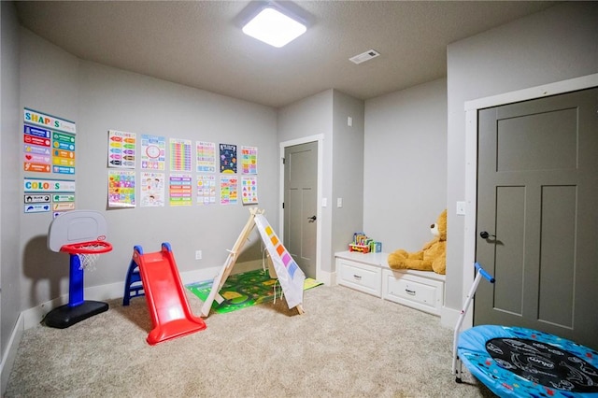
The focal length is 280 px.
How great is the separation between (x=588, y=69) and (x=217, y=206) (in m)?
3.88

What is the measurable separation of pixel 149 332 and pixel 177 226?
1.48 m

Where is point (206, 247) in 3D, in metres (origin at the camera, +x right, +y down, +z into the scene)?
(-1.28, 0.67, 3.86)

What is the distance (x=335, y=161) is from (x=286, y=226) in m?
1.39

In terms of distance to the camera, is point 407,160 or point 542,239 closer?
point 542,239

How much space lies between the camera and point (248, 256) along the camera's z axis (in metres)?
4.33

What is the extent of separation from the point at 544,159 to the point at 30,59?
4330 mm

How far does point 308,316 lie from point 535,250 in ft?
6.49

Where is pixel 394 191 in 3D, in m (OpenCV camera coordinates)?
(1.30, -0.10, 3.77)

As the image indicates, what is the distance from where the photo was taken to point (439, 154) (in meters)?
3.36

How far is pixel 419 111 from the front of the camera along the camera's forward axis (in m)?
3.51

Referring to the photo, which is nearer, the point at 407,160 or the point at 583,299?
the point at 583,299

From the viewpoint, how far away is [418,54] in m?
2.74

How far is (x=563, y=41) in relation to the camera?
6.57 feet

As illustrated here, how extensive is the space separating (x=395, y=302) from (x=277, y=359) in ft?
5.39

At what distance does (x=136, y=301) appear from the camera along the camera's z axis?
10.0ft

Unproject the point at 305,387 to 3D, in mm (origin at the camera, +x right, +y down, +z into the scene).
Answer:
(38, 1174, 1727)

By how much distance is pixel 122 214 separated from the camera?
3.18 metres

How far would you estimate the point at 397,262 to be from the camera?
3.04 meters

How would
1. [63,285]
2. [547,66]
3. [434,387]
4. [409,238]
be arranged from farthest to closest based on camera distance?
1. [409,238]
2. [63,285]
3. [547,66]
4. [434,387]

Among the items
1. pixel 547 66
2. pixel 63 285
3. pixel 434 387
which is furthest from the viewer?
pixel 63 285

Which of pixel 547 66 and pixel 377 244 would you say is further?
pixel 377 244

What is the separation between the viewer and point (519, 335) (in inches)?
72.4
